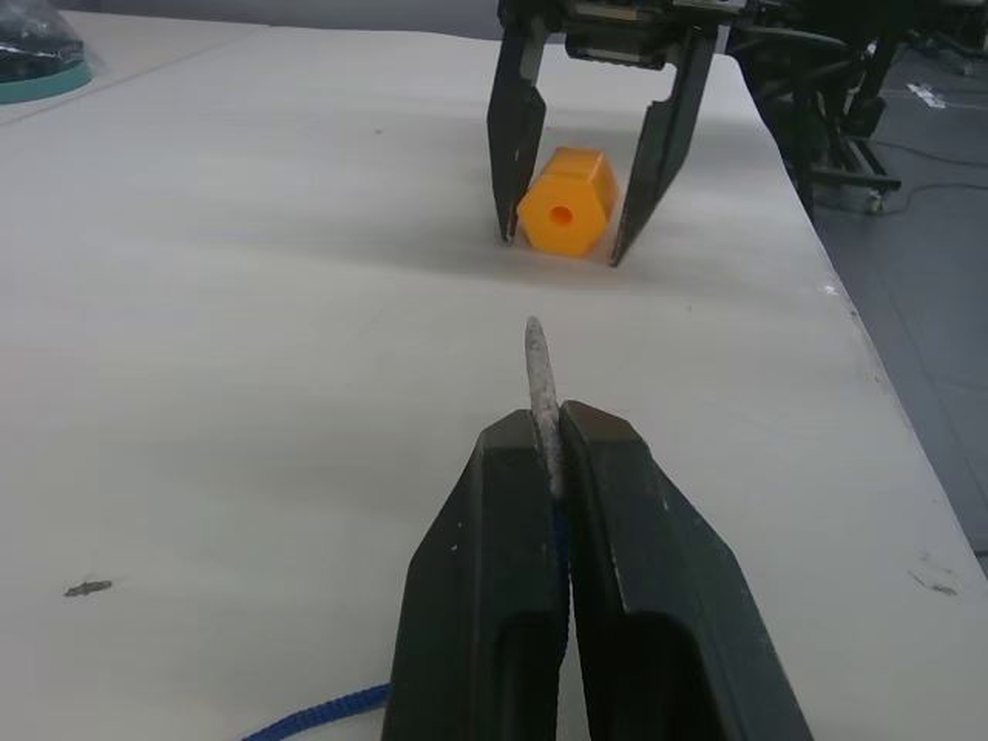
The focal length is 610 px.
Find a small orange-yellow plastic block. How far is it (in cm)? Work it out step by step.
Pixel: (564, 212)
Edges: (539, 249), (603, 154)
Size in the image = sqrt((603 - 539)**2 + (249 - 154)**2) = 115 px
Actual size ~ 4.0 cm
Distance from the camera = focal length * actual size / size in the image = 610 * 4.0 / 115 = 21.2 cm
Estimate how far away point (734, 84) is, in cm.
40.1
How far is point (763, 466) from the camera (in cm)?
14.1
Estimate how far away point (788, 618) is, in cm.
11.2
